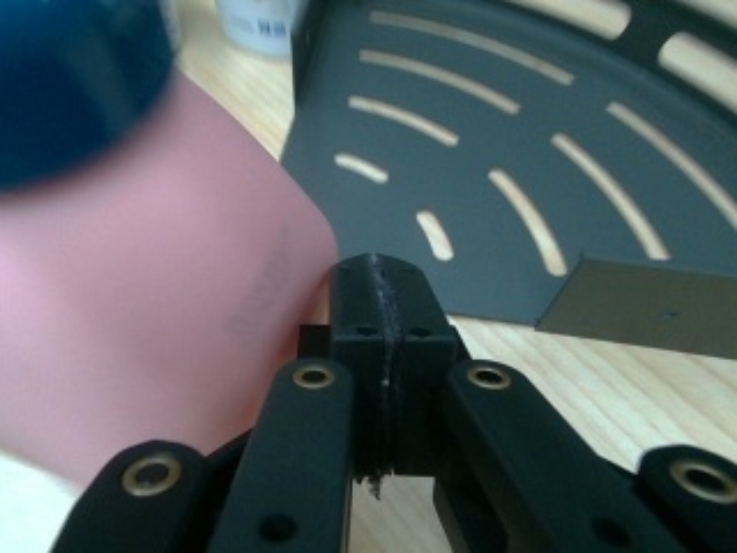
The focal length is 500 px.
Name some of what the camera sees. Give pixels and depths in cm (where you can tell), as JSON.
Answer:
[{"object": "pink bottle", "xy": [100, 335]}, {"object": "rack", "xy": [526, 162], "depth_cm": 22.5}]

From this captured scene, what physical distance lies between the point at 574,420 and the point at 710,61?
202 mm

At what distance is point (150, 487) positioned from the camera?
54 mm

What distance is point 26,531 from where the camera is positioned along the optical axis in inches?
4.99

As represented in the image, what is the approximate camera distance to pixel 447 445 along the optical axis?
0.253ft

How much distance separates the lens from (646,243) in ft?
0.66

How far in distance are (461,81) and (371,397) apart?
0.22 meters

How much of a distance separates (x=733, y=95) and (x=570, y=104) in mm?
72

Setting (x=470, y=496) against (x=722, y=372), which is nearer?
(x=470, y=496)

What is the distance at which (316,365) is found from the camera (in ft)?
0.25

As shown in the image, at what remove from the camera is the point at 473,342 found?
171 millimetres

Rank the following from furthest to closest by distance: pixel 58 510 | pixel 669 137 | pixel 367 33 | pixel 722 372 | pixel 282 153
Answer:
pixel 367 33 > pixel 669 137 > pixel 282 153 > pixel 722 372 > pixel 58 510

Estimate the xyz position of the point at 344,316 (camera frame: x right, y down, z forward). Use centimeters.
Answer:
(-0.4, 0.7, 8.6)

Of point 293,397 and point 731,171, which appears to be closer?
point 293,397

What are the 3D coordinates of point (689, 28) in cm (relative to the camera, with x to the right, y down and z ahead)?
(14.6, -11.4, 24.3)

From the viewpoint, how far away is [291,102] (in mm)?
242

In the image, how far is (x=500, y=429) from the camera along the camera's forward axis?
6.3cm

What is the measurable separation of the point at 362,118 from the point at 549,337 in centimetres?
12.9
